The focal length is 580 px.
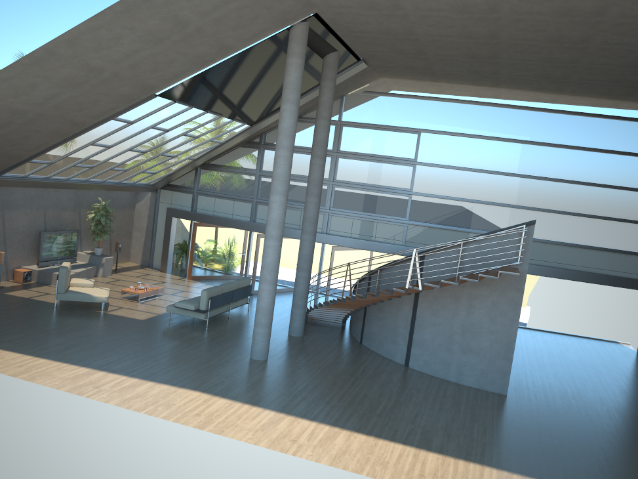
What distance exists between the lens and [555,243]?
16828mm

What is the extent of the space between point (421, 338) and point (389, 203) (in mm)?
5797

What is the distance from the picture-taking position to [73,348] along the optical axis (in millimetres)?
11334

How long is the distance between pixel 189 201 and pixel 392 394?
11524 mm

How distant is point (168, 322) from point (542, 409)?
855 centimetres

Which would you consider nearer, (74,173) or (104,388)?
(104,388)

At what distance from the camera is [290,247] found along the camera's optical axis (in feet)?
64.3

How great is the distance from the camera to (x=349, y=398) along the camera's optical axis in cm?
1064

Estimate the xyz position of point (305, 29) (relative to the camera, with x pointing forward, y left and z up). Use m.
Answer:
(11.52, 0.27, 4.17)

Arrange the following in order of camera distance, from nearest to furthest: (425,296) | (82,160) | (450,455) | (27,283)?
(450,455), (425,296), (82,160), (27,283)

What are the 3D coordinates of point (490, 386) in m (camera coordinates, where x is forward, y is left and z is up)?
(12.07, -3.55, -3.03)

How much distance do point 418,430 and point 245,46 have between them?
26.3 feet

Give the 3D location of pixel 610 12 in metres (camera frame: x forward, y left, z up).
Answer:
(9.38, -4.68, 3.65)

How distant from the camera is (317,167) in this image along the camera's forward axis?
13949 millimetres

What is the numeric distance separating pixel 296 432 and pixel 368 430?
4.02 ft

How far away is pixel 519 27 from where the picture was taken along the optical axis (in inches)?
423

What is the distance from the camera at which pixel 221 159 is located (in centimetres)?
1944

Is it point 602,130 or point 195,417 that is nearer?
point 195,417

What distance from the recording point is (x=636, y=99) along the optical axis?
15748 mm

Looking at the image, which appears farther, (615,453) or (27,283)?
(27,283)

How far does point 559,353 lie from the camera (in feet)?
53.1

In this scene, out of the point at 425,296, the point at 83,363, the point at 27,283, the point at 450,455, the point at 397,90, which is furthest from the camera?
the point at 397,90

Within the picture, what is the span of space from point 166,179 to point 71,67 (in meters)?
9.73
